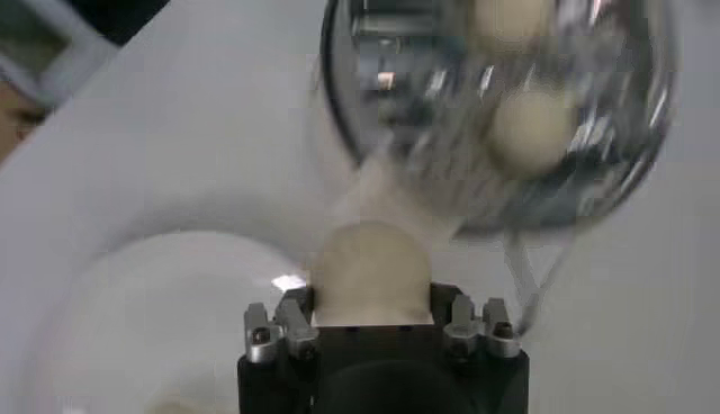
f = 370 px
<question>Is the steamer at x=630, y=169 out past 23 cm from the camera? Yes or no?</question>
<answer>Yes</answer>
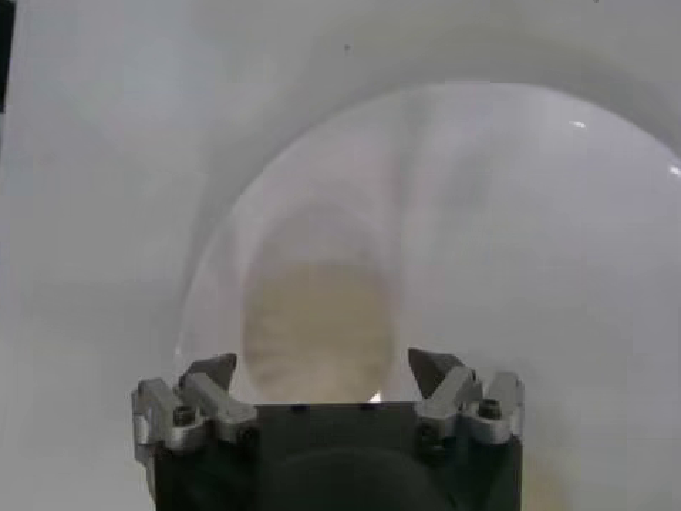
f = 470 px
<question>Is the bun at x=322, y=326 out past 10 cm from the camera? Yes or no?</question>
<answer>Yes</answer>
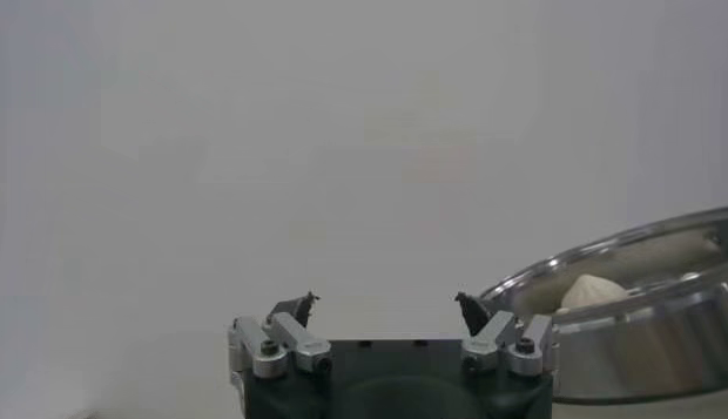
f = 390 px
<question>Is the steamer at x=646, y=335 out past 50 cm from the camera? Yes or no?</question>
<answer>No</answer>
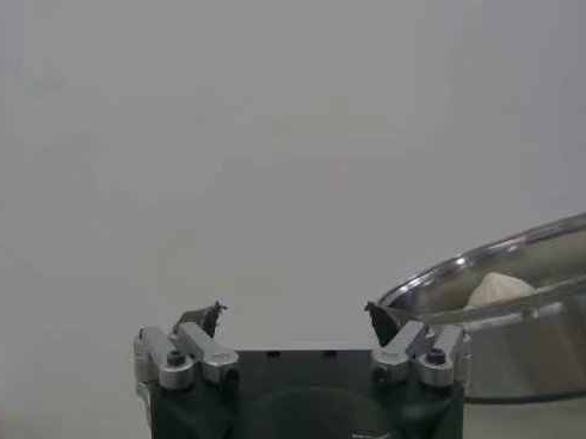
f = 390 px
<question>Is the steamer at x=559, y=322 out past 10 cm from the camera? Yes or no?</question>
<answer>Yes</answer>
